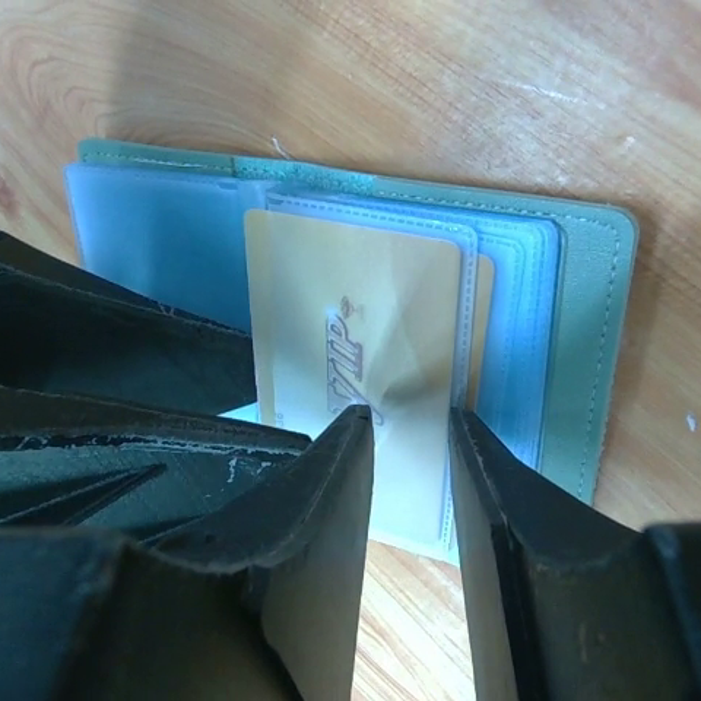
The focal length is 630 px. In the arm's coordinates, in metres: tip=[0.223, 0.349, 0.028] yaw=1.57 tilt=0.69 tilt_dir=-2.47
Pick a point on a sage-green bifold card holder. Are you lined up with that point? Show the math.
Sage-green bifold card holder: pixel (159, 200)
Spot straight below the gripper: (405, 413)
Offset right in the image ≈ -0.072 m
Offset up in the image ≈ 0.048 m
Image right, in the arm's axes = (cos(yaw), sin(yaw)) = (cos(1.57), sin(1.57)) = (0.001, 1.000)
Image up, in the arm's axes = (-sin(yaw), cos(yaw)) = (-1.000, 0.001)
Move = offset right * image right + offset up * image up = -0.072 * (0.001, 1.000) + 0.048 * (-1.000, 0.001) = (-0.048, -0.072) m
Goal = tip + move = (0.223, 0.349) + (-0.048, -0.072) = (0.175, 0.277) m
Length of the move = sqrt((-0.048)^2 + (-0.072)^2) = 0.087 m
Lined up (within 0.02 m)? 0.087 >= 0.02, so no
